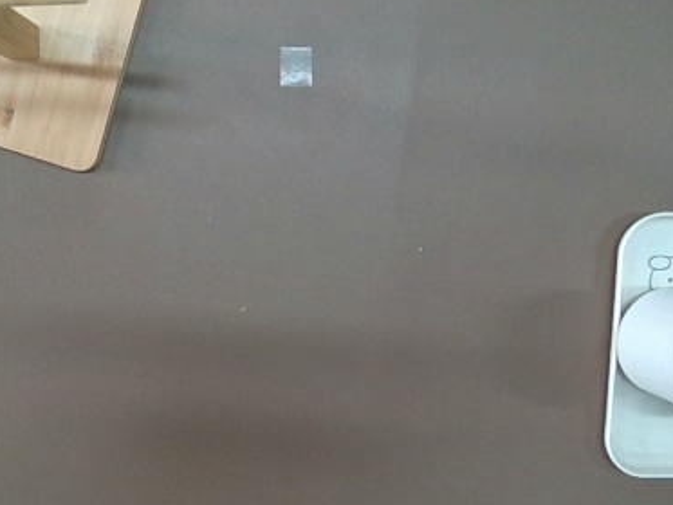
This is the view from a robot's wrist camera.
Q1. I need to know if the point at (367, 316) is closer than 46 in to the camera.
A1. Yes.

Q2. Between the point at (664, 204) and the point at (35, 18), what's the distance?
A2. 20.1 in.

Q3. Give me the direct distance from the point at (98, 325) to the point at (336, 22).
A3. 11.9 in.

